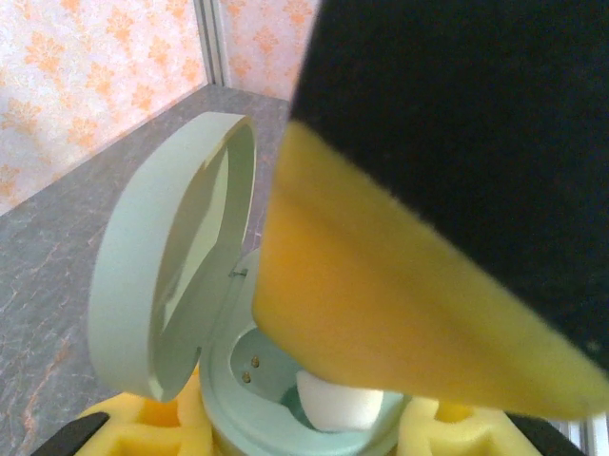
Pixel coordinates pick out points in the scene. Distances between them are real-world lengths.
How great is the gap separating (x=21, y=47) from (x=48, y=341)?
0.395m

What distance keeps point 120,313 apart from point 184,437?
0.085 feet

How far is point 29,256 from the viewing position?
46.5 centimetres

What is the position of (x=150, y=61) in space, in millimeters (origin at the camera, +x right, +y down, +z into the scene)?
(-278, -314, 694)

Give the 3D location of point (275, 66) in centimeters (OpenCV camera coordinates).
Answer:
(-5.1, -34.2, 78.7)

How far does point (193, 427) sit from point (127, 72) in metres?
0.724

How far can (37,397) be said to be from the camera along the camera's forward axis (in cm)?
34.1

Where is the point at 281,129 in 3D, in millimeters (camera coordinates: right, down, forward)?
(-34, -183, 688)

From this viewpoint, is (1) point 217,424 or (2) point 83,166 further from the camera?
(2) point 83,166

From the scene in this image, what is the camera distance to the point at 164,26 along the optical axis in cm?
69.6

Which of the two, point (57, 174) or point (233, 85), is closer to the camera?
point (57, 174)

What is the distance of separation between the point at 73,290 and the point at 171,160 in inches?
17.24

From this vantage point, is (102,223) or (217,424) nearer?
(217,424)

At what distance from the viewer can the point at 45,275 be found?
44.3 centimetres

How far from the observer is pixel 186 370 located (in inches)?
3.04

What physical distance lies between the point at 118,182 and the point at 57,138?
0.120 metres

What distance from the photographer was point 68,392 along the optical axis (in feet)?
1.131

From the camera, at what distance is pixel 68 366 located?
1.191ft

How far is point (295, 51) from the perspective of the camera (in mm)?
746

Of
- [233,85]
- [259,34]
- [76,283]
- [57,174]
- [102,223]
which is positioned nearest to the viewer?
[76,283]

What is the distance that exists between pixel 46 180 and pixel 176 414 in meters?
0.631

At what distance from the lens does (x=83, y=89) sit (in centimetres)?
59.1

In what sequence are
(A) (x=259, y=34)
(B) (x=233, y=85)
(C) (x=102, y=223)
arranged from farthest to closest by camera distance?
(B) (x=233, y=85) > (A) (x=259, y=34) > (C) (x=102, y=223)
